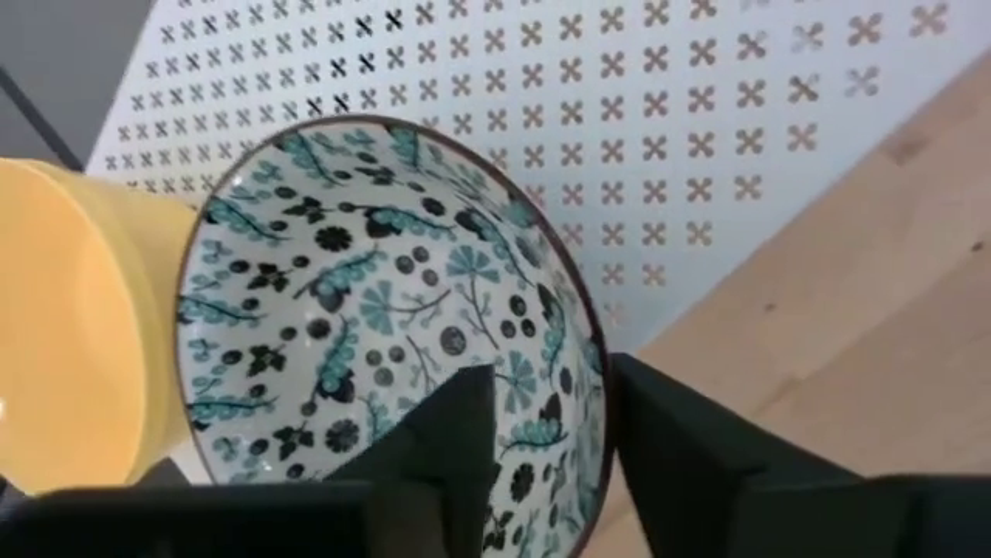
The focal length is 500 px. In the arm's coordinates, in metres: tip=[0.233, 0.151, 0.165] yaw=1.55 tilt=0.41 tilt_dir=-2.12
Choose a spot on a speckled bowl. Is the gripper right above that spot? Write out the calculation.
Speckled bowl: at (380, 273)
Spot straight below the gripper: (555, 360)
Error right in the picture ~ -0.050 m
Error up in the picture ~ 0.018 m
Picture right, in the arm's axes = (cos(yaw), sin(yaw)) = (cos(1.55), sin(1.55)) = (0.021, 1.000)
Picture up, in the arm's axes = (-sin(yaw), cos(yaw)) = (-1.000, 0.021)
Move = error right * picture right + error up * picture up = -0.050 * (0.021, 1.000) + 0.018 * (-1.000, 0.021) = (-0.019, -0.050) m
New position = tip + move = (0.233, 0.151) + (-0.019, -0.050) = (0.214, 0.101) m
Length of the move = sqrt((-0.019)**2 + (-0.050)**2) = 0.053 m
Lined up (within 0.02 m)? 0.053 >= 0.02, so no
